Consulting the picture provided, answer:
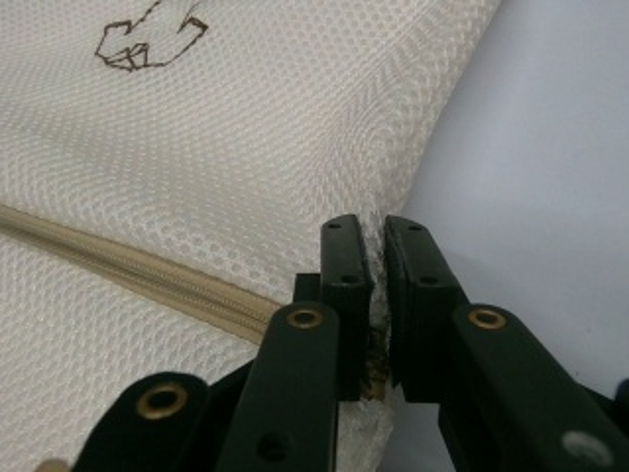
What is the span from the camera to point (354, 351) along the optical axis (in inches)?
3.14

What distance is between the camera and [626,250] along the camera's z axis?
0.117m

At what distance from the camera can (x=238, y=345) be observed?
0.107 meters

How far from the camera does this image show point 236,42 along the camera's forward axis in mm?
176

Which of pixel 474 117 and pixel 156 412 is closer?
pixel 156 412

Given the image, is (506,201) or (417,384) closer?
(417,384)

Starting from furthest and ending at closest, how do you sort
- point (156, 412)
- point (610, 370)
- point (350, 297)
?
point (610, 370) → point (350, 297) → point (156, 412)

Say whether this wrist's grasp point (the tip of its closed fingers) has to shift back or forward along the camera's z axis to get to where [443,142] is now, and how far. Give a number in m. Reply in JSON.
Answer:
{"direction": "forward", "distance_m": 0.037}

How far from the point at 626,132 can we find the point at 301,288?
122mm

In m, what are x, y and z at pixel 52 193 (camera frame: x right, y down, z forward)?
(-0.086, -0.014, 0.143)

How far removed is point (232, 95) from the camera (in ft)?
0.547

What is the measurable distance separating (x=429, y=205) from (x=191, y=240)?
0.245 ft

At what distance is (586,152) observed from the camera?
0.135m

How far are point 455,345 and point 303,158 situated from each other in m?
0.095

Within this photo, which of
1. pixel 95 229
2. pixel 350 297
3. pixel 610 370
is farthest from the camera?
pixel 95 229

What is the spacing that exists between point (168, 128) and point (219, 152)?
0.085ft

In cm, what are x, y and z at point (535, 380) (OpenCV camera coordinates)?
(2.9, 1.9, 5.5)

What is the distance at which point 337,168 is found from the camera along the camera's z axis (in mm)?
131

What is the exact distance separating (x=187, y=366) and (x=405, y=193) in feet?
0.244

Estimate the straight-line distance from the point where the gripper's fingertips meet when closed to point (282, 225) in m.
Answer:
0.032

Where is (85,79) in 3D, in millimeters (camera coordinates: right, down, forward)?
(-99, -68, 189)

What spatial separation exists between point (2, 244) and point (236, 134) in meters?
0.091

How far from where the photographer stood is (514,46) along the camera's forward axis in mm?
160

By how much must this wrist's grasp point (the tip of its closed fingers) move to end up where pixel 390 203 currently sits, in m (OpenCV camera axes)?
(0.006, -0.015, 0.002)

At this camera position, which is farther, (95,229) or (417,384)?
(95,229)

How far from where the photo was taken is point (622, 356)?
0.345 feet

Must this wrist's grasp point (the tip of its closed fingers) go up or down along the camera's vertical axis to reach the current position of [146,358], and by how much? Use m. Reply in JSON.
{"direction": "down", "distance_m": 0.026}
